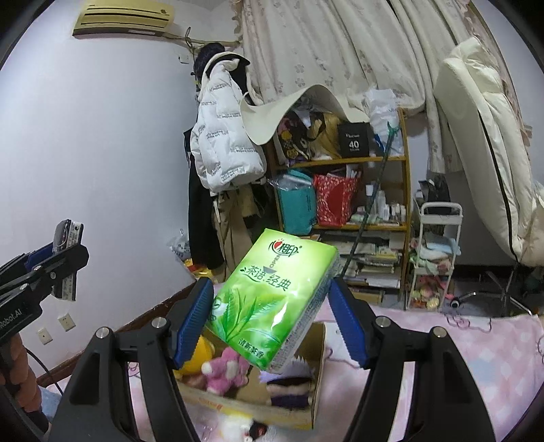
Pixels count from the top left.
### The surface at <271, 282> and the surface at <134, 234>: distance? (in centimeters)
119.1 cm.

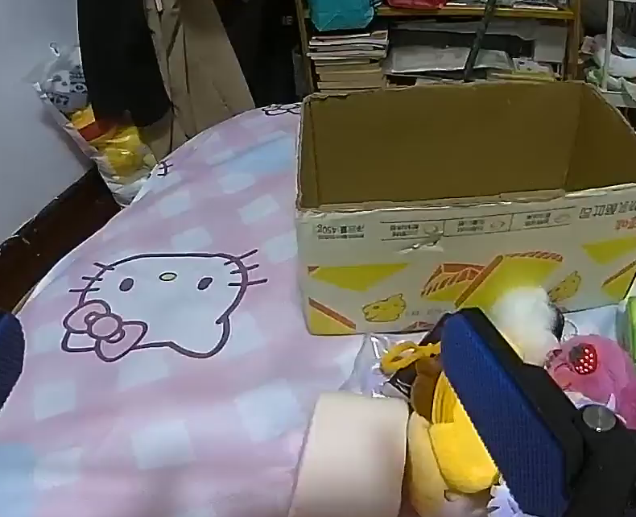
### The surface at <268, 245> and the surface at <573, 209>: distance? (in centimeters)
24.9 cm.

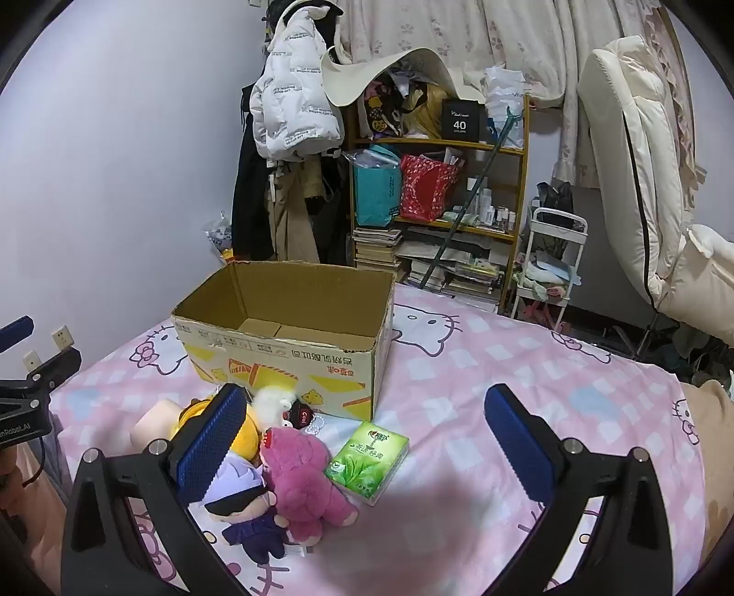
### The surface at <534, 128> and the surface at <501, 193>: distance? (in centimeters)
35.3 cm.

